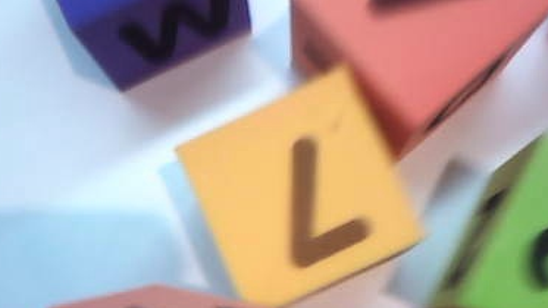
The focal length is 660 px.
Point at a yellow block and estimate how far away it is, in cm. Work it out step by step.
Location: (300, 192)
Edges: (213, 233), (388, 151)
Size in the image = √((388 − 213)² + (233 − 151)²) = 193 px
Actual size ≈ 5.0 cm
Distance = focal length × actual size ÷ size in the image = 660 × 5.0 ÷ 193 = 17.1 cm
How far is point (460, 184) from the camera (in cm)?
21.9
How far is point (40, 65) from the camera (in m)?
0.229
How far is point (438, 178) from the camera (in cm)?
22.0
